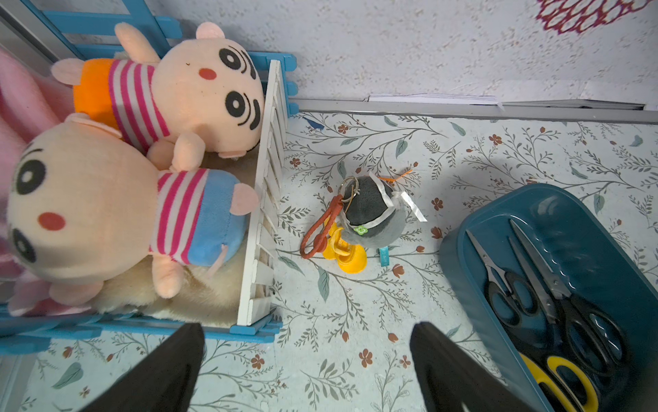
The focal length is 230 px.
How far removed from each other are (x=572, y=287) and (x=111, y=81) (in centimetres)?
53.6

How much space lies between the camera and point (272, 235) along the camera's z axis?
284 millimetres

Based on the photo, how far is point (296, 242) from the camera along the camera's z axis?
1.006 ft

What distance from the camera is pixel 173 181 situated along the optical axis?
0.19 metres

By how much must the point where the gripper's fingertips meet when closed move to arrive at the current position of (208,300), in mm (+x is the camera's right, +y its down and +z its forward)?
(-97, 33, 119)

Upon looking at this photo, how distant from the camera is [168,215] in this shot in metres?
0.18

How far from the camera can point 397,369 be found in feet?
0.85

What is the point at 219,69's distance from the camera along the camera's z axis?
219 mm

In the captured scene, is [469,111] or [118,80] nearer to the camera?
[118,80]

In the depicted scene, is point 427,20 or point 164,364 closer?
point 164,364

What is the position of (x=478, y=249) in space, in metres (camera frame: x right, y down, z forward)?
(0.211, 0.054, 0.292)

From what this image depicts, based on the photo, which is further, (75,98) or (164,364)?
(75,98)

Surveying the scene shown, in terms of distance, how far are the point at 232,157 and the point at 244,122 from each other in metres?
0.04

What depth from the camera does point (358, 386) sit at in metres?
0.26

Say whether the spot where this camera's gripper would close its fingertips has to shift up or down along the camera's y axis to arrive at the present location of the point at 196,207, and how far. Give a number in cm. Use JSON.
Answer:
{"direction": "up", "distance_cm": 4.8}

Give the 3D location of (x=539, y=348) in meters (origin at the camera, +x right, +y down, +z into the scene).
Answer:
(0.256, 0.152, 0.258)

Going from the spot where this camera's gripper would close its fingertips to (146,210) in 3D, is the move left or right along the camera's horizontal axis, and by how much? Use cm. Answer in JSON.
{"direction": "left", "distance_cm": 12.8}

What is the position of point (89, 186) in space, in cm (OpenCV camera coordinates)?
(-15.1, -1.1, 15.6)

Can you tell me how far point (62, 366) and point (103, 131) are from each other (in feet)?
0.90

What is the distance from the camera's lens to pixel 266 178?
0.23 m

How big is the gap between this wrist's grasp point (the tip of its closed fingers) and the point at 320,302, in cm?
19.8

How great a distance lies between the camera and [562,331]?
25.9 centimetres

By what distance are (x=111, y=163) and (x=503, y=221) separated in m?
0.42

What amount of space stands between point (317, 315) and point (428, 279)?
0.475 feet

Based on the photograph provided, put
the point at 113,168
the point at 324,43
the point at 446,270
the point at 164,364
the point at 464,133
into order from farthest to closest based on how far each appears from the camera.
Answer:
the point at 464,133, the point at 324,43, the point at 446,270, the point at 113,168, the point at 164,364

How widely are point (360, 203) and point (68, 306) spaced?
0.27 metres

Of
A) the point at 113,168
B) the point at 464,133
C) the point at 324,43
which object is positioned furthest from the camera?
the point at 464,133
